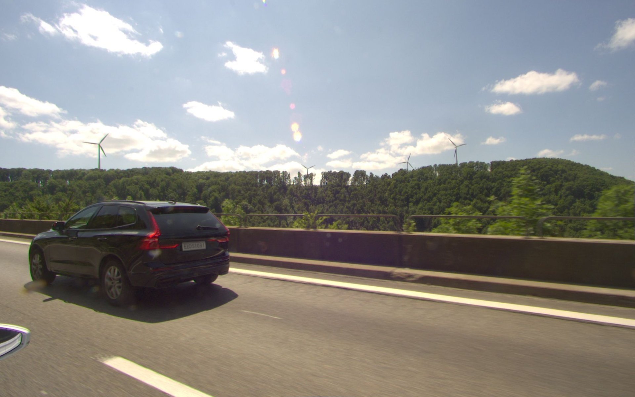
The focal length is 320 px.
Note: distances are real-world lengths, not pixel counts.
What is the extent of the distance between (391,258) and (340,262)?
129 centimetres

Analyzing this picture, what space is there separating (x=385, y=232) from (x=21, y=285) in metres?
7.76

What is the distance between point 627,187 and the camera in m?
12.9

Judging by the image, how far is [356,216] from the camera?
8.01 m

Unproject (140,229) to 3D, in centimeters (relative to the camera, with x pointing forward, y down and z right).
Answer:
(498, 36, -273)

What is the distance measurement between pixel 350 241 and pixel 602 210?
11331 millimetres

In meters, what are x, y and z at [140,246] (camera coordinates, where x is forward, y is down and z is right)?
(4.67, 0.58, -2.56)

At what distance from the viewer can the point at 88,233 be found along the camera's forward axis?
570 cm

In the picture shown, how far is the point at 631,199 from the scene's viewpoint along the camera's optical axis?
1263 centimetres

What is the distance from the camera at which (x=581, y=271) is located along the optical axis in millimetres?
5561

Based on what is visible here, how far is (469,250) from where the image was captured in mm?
6501

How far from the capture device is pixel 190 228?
4.93m

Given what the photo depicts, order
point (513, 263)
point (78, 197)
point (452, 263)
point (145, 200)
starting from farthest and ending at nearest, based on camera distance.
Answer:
point (78, 197), point (452, 263), point (513, 263), point (145, 200)

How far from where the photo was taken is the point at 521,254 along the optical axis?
6053 mm

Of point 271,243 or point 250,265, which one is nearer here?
point 250,265

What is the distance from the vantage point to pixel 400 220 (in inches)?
294

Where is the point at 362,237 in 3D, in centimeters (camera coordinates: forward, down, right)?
(768, 76, 106)

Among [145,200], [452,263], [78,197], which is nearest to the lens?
[145,200]

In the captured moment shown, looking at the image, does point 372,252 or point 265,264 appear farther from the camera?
point 265,264

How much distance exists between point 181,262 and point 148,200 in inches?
62.5

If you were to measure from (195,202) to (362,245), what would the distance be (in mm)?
3830

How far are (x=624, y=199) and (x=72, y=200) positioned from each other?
38.0 metres

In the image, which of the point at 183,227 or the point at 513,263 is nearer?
the point at 183,227
